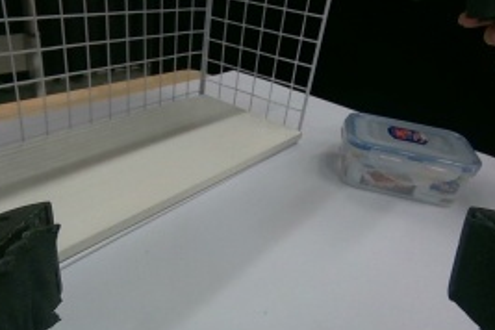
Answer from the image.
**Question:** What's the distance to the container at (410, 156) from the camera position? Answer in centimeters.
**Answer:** 37.2

